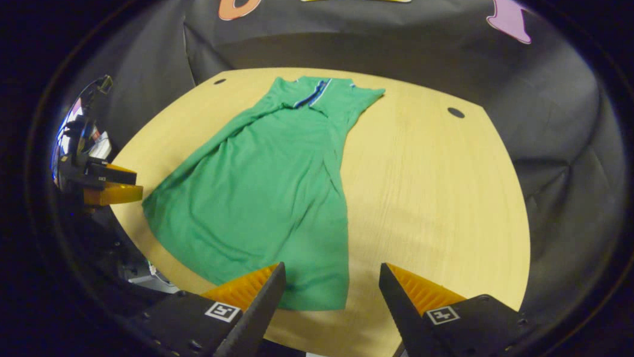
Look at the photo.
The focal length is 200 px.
How much farther from the camera is the spot at pixel (463, 150) than the spot at pixel (440, 195)? A rough figure will do.
Answer: Something like 6 cm.
Need depth of the spot at pixel (383, 153) from the camera. A rough figure will do.
Answer: The depth is 29 cm.
Depth to the spot at pixel (498, 204), please. A rough figure will do.
Answer: Depth: 21 cm.
